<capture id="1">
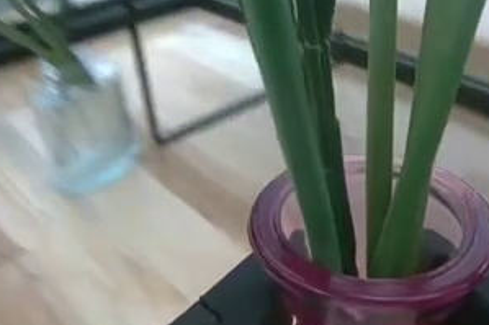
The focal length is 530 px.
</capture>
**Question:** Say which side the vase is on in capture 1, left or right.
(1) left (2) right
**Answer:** (1) left

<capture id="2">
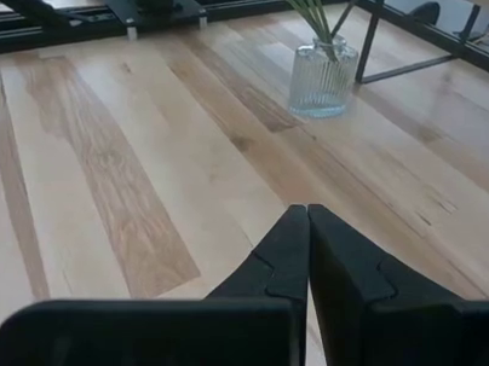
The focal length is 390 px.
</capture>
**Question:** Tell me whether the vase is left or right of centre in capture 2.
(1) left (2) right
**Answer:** (2) right

